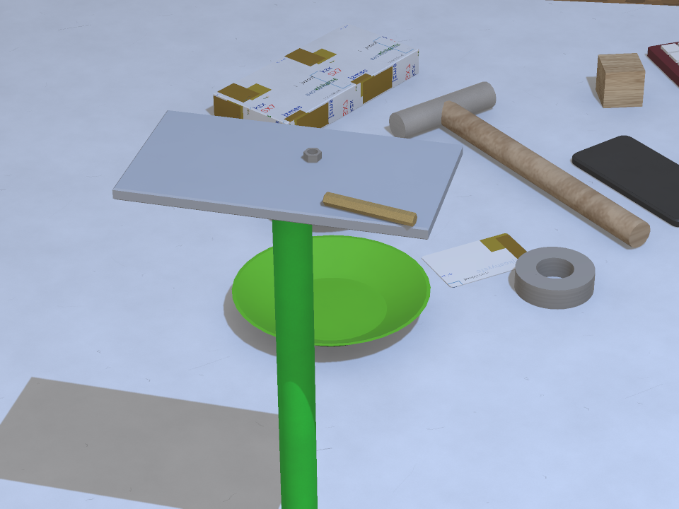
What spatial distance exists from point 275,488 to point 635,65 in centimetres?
68.1

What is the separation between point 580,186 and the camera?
1.708 m

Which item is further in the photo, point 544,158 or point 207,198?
point 544,158

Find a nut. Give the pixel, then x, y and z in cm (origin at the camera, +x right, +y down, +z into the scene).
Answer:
(312,155), at (-1.6, -6.0, 116.7)

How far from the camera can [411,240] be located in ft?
5.521

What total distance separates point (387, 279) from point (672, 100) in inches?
17.27

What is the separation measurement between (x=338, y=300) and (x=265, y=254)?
0.077 meters

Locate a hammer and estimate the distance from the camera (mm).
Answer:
(516, 157), 1761 mm

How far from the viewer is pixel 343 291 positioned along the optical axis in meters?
1.608

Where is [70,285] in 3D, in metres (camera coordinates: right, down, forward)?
(-0.228, 0.026, 1.627)

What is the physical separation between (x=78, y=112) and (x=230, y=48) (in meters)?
0.198

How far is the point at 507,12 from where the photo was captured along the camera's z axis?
2.065m

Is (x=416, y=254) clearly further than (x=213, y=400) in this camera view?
Yes

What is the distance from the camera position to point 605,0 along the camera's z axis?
12.816ft

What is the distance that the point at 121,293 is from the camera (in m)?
1.617

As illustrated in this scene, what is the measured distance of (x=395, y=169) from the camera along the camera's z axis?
3.812 feet

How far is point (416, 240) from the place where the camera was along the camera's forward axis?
5.521 feet

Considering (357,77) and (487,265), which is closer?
(487,265)

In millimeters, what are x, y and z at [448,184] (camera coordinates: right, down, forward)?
(66, -42, 1154)
